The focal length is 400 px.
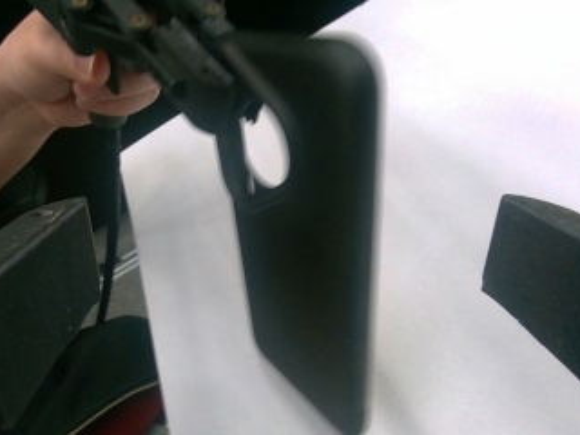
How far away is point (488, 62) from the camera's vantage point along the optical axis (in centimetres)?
36.2

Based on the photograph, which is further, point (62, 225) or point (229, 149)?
point (229, 149)

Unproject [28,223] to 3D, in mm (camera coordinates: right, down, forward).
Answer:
(-49, 1, 70)

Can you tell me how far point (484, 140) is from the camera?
0.307m

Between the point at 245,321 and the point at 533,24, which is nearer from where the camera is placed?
the point at 245,321

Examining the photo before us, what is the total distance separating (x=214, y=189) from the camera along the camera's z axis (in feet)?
1.262

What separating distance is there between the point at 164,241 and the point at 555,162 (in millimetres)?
313

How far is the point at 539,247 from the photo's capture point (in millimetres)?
82

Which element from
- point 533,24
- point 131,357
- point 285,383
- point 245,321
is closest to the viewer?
point 285,383

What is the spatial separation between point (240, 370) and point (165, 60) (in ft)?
0.638

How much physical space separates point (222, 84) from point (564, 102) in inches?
11.28

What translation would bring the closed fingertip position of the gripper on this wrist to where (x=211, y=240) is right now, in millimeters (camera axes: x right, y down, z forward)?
(-70, 13, 228)

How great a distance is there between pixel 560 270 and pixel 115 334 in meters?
0.332

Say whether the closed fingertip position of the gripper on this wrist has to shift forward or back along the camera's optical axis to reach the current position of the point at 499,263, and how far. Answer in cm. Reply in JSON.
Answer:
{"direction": "back", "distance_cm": 2.1}

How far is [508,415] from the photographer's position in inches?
7.65

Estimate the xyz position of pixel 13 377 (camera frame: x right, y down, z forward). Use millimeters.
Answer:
(-43, 25, 58)

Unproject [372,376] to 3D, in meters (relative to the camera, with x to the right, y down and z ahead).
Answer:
(0.046, 0.090, 0.226)

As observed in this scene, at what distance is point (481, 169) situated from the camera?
0.291 metres

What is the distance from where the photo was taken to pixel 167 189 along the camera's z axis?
414 millimetres

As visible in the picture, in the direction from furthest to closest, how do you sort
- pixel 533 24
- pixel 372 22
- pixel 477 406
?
1. pixel 372 22
2. pixel 533 24
3. pixel 477 406

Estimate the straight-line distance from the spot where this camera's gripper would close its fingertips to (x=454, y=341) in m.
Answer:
0.156

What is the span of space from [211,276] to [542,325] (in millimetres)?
260

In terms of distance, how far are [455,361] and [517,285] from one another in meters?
0.149

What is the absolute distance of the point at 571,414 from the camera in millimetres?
187

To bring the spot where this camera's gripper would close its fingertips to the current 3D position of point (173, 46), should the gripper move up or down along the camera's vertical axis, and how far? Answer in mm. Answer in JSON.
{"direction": "up", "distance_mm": 67}

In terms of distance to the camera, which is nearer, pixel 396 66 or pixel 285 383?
pixel 285 383

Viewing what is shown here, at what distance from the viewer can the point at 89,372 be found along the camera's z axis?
0.298 metres
